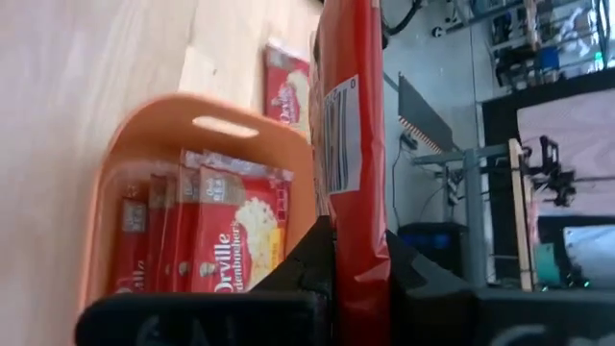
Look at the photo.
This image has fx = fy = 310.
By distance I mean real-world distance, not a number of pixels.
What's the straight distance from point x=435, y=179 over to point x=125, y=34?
Roughly 3.16 m.

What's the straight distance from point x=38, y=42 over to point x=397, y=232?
Roughly 2.47 m.

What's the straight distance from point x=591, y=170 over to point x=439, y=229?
Roughly 2.27 m.

